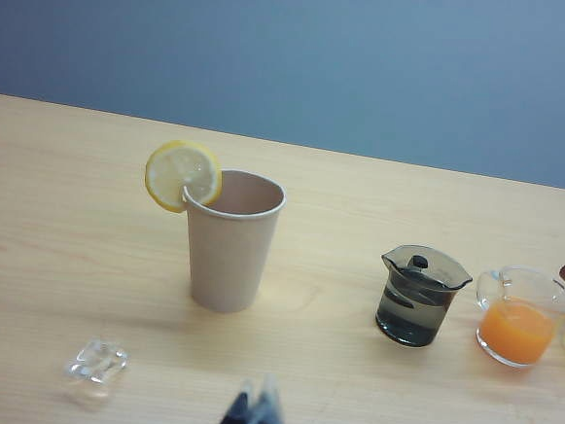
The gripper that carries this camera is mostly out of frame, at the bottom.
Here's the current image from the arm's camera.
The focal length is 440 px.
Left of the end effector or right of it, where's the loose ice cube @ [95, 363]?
Left.

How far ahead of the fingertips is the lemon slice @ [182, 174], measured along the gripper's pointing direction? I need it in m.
0.22 m.

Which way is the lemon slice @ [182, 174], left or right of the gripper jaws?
Left.

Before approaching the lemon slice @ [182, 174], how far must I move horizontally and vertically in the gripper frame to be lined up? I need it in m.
0.07 m left, 0.03 m down.

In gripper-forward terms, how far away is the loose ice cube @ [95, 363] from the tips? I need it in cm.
14 cm.

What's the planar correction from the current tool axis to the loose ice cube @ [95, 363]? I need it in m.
0.12 m left, 0.13 m down.

